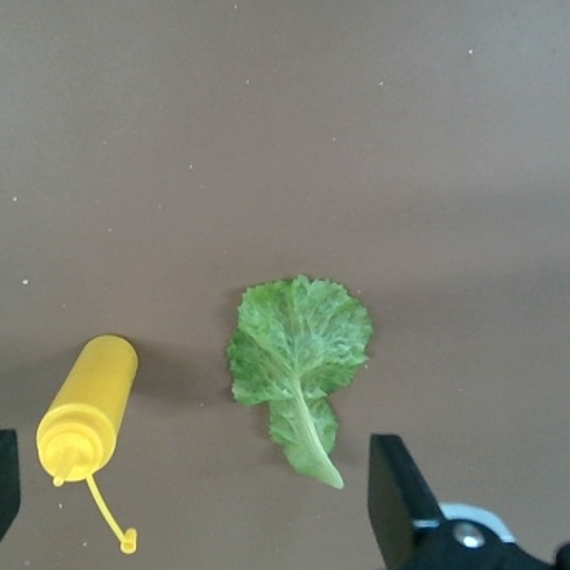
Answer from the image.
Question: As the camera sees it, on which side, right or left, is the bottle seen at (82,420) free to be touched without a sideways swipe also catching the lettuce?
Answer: left

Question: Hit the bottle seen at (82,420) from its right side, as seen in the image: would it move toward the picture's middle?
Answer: no

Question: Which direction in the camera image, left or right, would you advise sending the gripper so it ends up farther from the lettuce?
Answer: left

